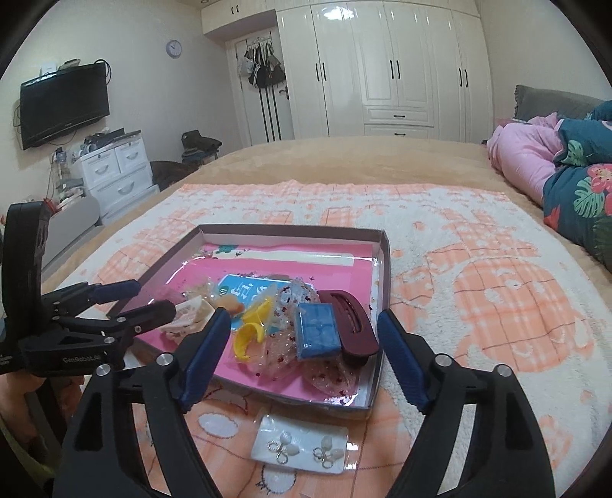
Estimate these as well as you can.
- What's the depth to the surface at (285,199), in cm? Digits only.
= 49.9
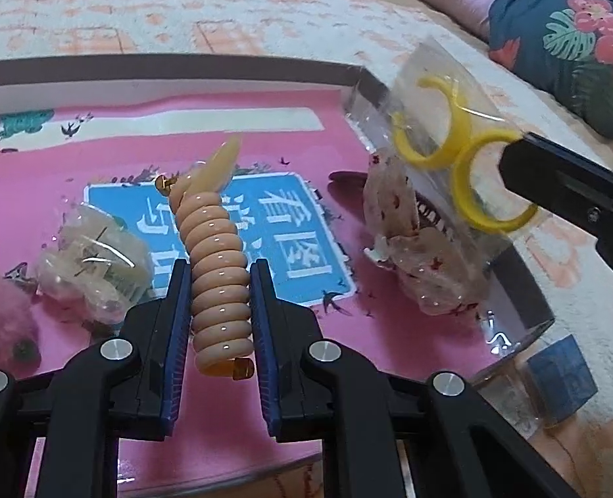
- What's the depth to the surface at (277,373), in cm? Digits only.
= 8.1
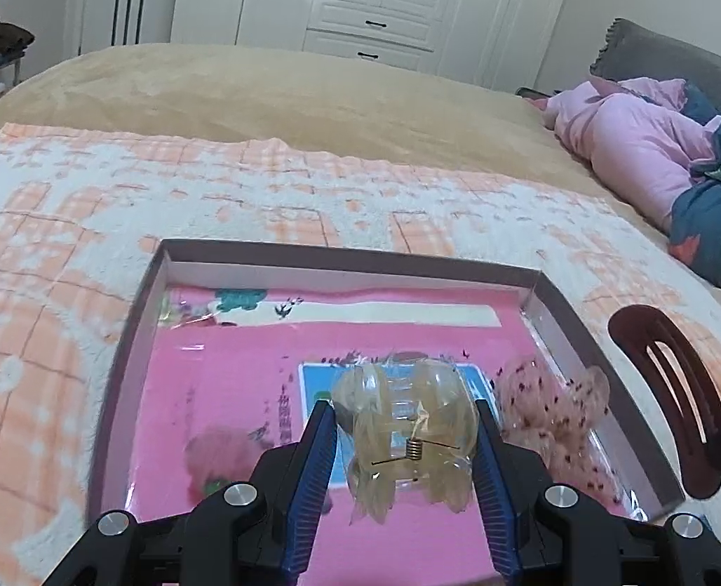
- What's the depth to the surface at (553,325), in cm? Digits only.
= 32.1
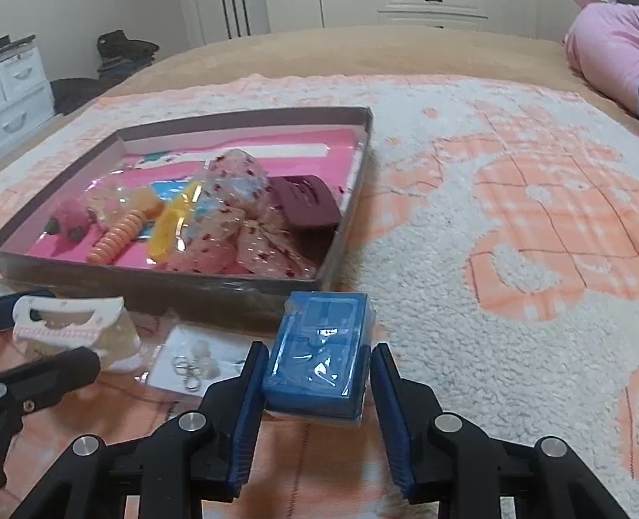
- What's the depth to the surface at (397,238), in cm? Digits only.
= 21.6
